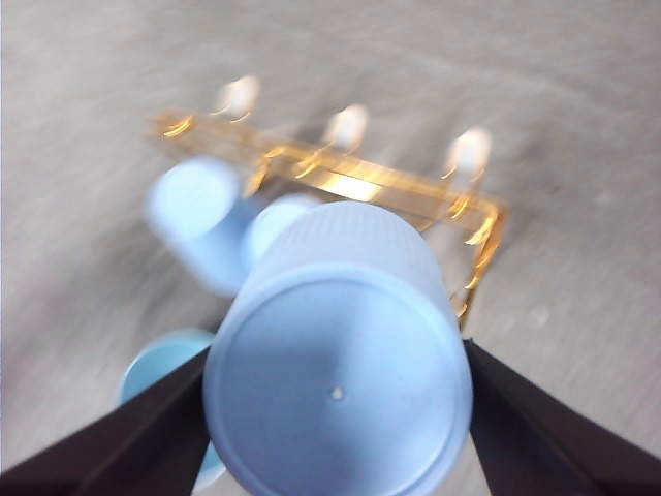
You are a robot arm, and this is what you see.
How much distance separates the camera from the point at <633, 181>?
around 39.5 centimetres
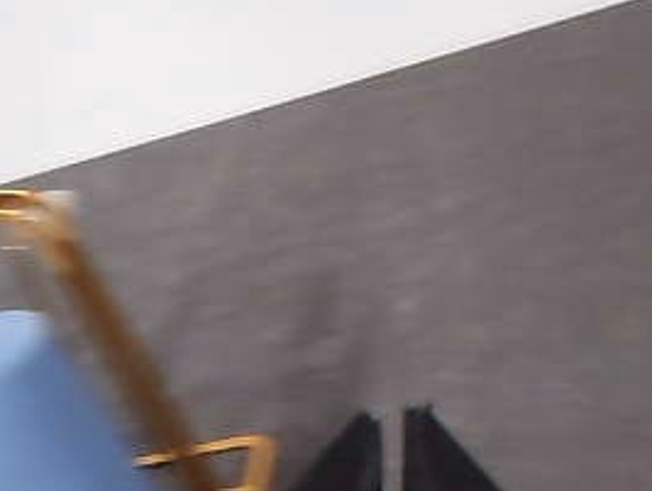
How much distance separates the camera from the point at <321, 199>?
around 66.5 centimetres
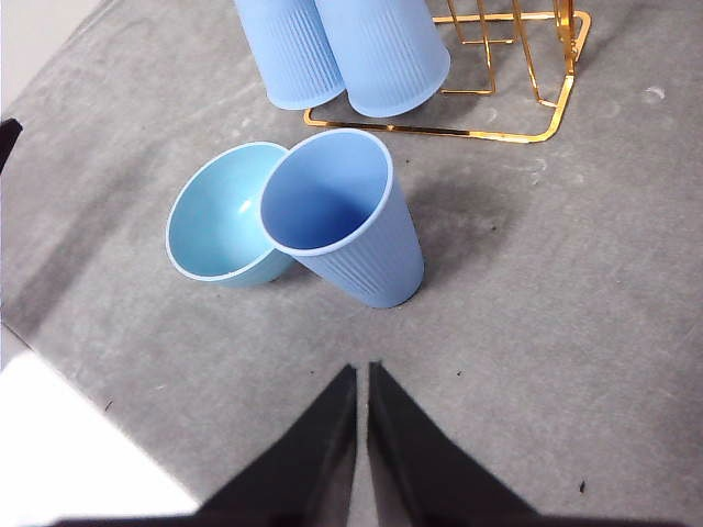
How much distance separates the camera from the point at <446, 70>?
around 36.0 centimetres
